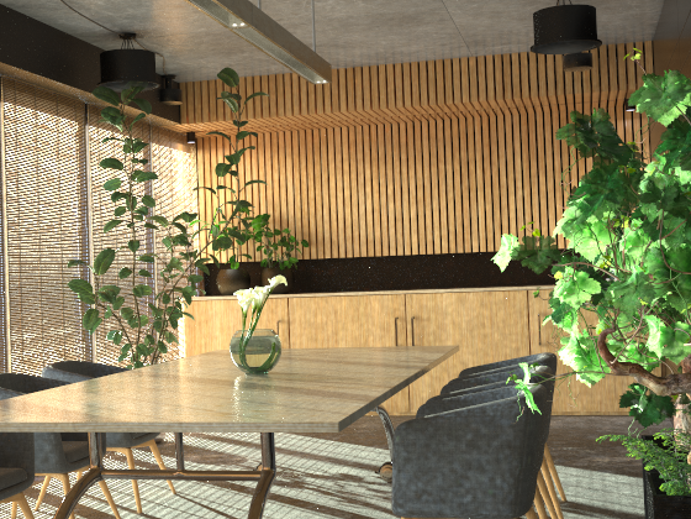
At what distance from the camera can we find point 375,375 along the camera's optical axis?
228 inches

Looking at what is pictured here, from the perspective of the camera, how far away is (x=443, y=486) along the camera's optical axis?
469cm

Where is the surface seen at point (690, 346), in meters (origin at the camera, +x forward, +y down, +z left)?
(2.48, 0.19, -0.76)

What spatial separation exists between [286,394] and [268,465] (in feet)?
1.13

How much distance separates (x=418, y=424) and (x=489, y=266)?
23.9ft

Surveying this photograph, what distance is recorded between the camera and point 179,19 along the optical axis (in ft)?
27.7

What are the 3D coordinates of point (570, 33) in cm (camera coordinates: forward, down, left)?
(791, -161, -161)

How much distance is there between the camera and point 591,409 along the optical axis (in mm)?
10817

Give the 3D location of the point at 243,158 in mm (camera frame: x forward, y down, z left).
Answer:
(12231, -1130, 1146)

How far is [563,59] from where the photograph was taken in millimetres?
9934

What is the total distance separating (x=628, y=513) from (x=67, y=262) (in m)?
4.96

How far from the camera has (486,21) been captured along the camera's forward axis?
29.8ft

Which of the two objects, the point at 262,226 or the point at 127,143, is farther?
the point at 262,226

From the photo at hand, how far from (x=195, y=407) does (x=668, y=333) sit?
2557 millimetres

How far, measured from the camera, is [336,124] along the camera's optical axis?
38.3ft

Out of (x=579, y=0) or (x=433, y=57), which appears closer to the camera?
(x=579, y=0)

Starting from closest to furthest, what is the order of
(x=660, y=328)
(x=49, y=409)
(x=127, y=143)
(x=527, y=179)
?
(x=660, y=328)
(x=49, y=409)
(x=127, y=143)
(x=527, y=179)

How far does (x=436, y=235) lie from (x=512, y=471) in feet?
23.6

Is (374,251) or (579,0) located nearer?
(579,0)

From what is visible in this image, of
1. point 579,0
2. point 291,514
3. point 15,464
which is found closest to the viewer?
point 15,464

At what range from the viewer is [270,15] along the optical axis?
8473 mm

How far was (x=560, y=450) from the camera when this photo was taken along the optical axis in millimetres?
8844

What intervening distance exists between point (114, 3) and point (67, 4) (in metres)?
0.34
